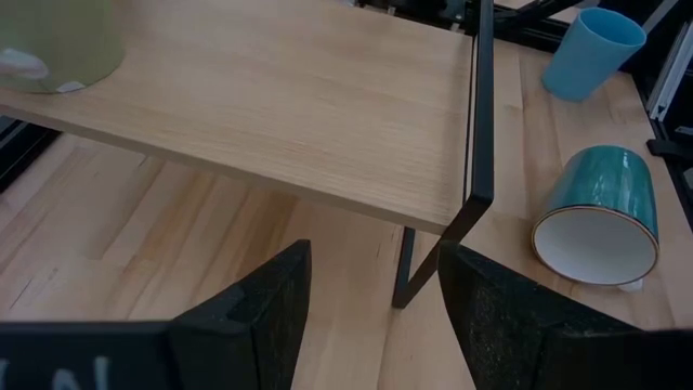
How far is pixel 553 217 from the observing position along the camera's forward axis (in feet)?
1.058

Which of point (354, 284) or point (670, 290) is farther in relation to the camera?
point (670, 290)

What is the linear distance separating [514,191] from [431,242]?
132 millimetres

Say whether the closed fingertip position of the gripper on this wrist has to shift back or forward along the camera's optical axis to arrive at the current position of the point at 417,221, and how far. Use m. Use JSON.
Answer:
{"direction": "forward", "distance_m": 0.087}

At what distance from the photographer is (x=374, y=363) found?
11.34 inches

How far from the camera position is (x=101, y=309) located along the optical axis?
28.1 centimetres

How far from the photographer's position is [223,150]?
20.3 cm

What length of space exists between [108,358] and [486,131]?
197mm

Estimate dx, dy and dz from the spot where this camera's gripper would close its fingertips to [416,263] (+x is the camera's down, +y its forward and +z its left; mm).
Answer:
(45, 232, -55)

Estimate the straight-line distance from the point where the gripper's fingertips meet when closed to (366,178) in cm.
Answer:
10.0

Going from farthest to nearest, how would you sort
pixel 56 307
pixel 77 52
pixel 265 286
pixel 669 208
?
1. pixel 669 208
2. pixel 56 307
3. pixel 77 52
4. pixel 265 286

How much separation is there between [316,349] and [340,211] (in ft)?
0.441

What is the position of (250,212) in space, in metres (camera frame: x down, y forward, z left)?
(0.014, 0.347, 0.098)

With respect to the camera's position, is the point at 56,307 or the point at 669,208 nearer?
the point at 56,307

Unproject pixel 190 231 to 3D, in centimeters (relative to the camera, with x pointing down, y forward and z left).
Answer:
(3.1, 32.8, 14.9)

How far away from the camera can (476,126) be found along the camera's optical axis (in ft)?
0.641

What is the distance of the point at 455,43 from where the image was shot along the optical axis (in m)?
0.293

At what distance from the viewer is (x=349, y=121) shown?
0.228 metres

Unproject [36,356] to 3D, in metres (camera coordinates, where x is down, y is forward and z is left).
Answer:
(0.015, 0.034, 0.030)

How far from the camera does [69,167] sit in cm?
34.7

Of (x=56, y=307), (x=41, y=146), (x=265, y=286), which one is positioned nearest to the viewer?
(x=265, y=286)

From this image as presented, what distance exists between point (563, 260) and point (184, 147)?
0.355 metres

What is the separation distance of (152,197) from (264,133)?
0.194 meters

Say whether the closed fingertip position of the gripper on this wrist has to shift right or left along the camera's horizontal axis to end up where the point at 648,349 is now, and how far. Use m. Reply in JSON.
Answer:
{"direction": "right", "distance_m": 0.026}

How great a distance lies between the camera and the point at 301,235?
342 millimetres

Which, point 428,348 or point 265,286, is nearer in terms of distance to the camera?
point 265,286

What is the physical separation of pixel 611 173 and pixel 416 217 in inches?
9.57
